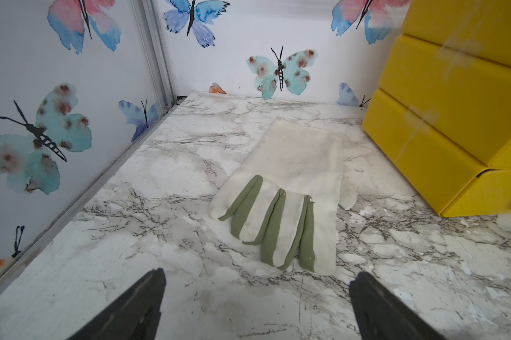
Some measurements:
**What about the yellow drawer located at <472, 96>, within 100 millimetres of the jaw tips? True or false?**
False

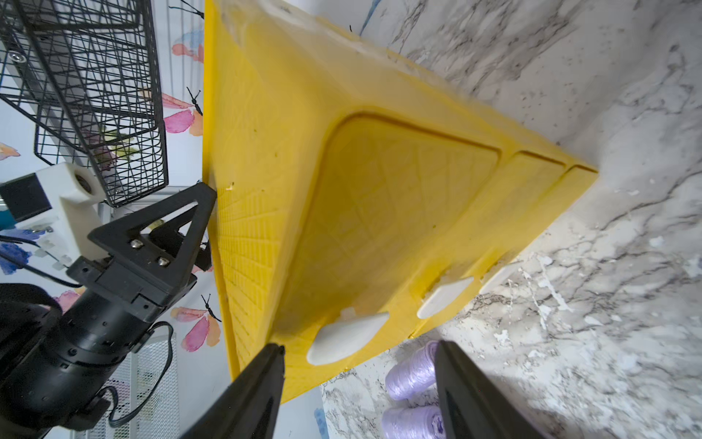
**What about the purple roll located at <410, 377>, within 400 millimetres of the jaw tips? True or false?**
True

